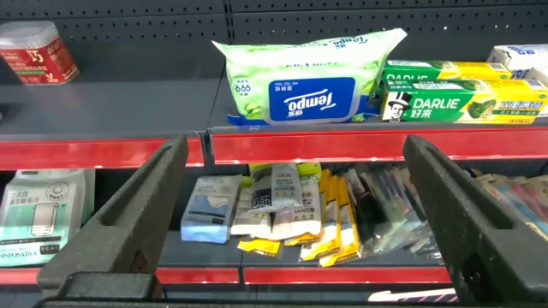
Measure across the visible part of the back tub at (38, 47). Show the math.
Real size ≈ 9.8 cm
Opposite edges: (38, 22), (40, 84)
Size in pixels = √((40 − 38)² + (84 − 22)²) = 62 px
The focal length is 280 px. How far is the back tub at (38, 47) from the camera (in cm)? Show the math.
Distance = focal length × real size ÷ size in pixels = 280 × 9.8 ÷ 62 = 44.3 cm
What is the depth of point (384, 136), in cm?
34.6
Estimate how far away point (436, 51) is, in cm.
52.1
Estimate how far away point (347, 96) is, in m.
0.309
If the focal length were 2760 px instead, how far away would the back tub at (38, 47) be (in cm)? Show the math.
Distance = focal length × real size ÷ size in pixels = 2760 × 9.8 ÷ 62 = 436.3 cm
